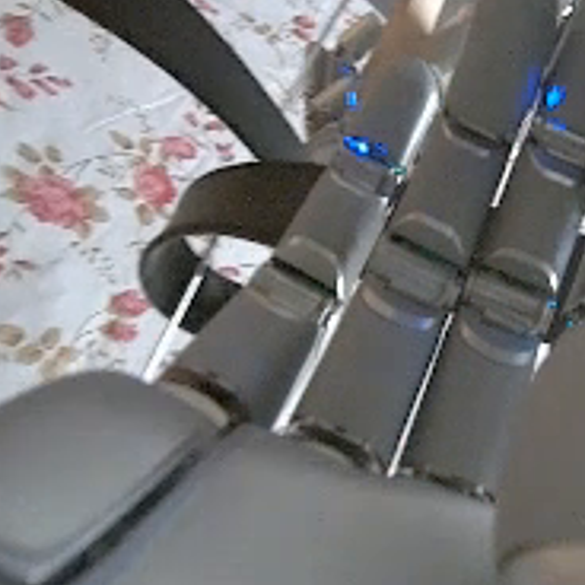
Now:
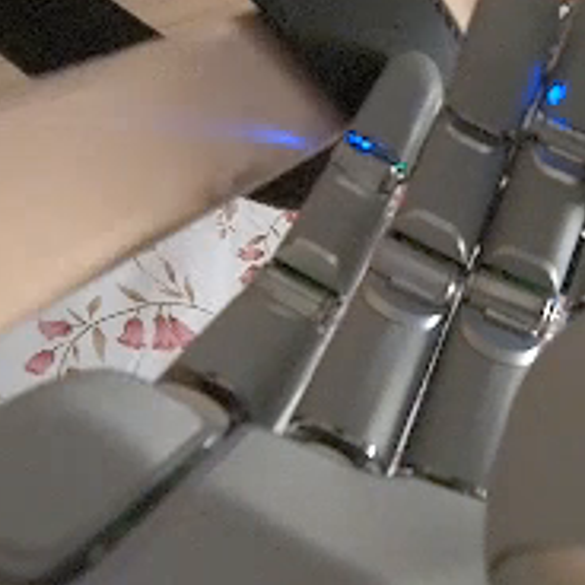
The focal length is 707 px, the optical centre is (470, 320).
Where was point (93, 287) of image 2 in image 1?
out of view
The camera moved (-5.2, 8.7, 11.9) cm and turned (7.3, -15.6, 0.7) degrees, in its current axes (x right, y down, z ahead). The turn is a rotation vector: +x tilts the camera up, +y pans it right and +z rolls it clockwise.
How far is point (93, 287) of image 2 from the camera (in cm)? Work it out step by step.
Match in image 1: out of view, so can't triangulate
Depth by eye ≈ 52.1 cm
